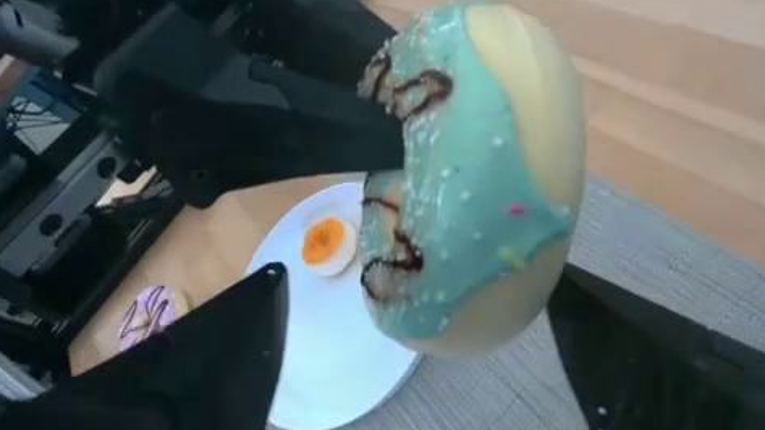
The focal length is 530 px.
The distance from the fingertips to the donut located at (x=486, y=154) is 3.2 cm.
